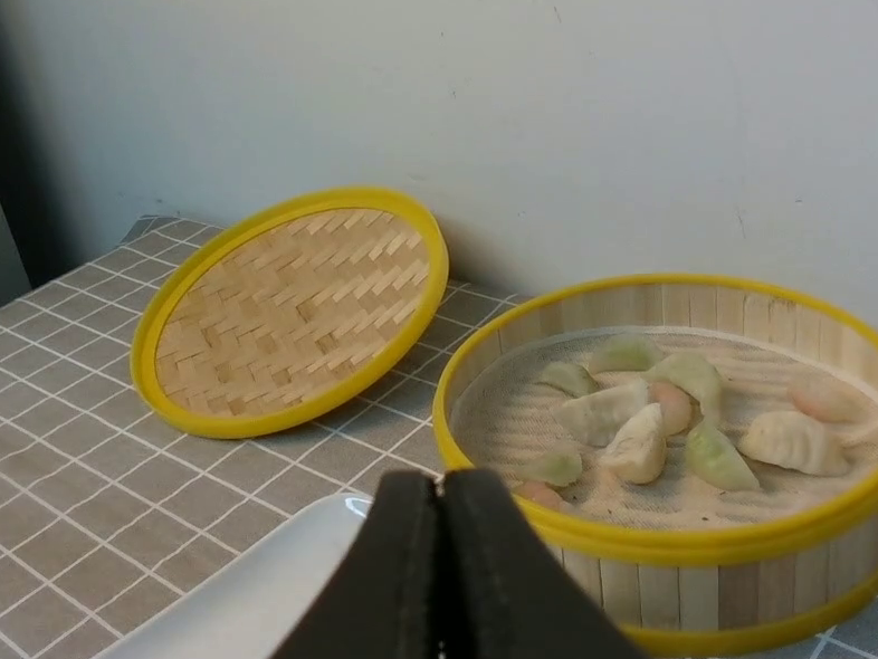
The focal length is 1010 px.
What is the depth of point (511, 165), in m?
0.717
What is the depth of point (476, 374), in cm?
56.9
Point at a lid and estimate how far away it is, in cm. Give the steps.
Location: (287, 316)
Edges: (139, 389), (442, 238)
Size in the image = √((442 - 139)² + (389 - 238)²) = 339 px
True size ≈ 21.9 cm
Distance from the camera = focal length · true size / size in the image = 1010 · 21.9 / 339 = 65.2 cm
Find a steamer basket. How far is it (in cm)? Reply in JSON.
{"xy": [724, 573], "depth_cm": 43.2}
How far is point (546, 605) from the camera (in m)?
0.075
